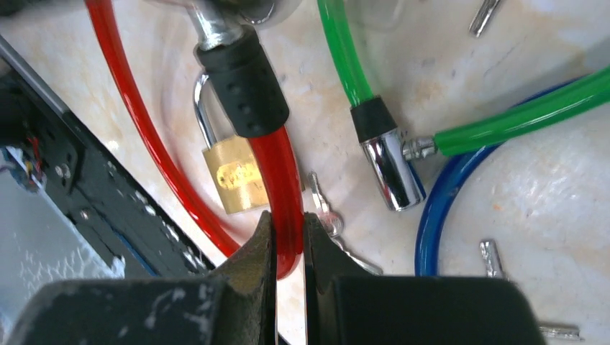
distant one of the surface at (257, 247), the brass padlock at (234, 180): brass padlock at (234, 180)
depth reading for the surface at (392, 48) (cm): 16.0
depth order the surface at (237, 217) vs the surface at (234, 116) - farther: surface at (237, 217)
depth at the surface at (265, 39) (cm): 19.2
camera depth of the surface at (469, 315) (cm): 3.2
the surface at (528, 72) distance from lens (cm): 13.7
the surface at (469, 315) / the brass padlock at (234, 180) distance (cm): 19.0
the surface at (265, 39) → the surface at (237, 217) length (cm): 12.9
